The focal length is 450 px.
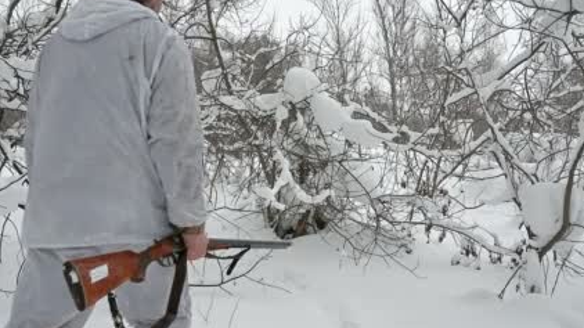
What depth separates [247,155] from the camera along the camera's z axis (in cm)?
414

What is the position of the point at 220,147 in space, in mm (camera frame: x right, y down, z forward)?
(-663, -153, 4103)

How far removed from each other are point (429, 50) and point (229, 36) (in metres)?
2.21

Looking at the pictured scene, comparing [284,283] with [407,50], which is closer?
[284,283]

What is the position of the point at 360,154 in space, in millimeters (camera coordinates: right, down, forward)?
(579, -82, 3875)

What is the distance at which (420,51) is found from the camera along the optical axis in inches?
205

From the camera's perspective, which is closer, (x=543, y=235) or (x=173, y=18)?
(x=543, y=235)

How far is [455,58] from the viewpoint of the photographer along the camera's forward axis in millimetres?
3667

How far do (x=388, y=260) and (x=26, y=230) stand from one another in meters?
2.98

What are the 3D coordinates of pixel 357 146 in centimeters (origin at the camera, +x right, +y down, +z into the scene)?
(57, -16, 400)

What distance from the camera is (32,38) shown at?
3282 mm

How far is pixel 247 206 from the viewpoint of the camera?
4512 mm

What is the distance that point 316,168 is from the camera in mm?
4010

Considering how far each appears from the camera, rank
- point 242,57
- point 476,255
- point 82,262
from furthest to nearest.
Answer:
point 242,57
point 476,255
point 82,262

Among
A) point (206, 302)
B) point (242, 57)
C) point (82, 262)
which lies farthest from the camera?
point (242, 57)

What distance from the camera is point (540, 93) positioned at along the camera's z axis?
12.8 feet

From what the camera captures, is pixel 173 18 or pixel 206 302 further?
pixel 173 18

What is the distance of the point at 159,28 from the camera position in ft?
4.60

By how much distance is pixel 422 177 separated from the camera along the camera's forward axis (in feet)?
14.0

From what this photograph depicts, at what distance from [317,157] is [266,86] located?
3.33 feet

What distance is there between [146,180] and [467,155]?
283 cm

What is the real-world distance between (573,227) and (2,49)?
409cm

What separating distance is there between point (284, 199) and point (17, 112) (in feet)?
7.62
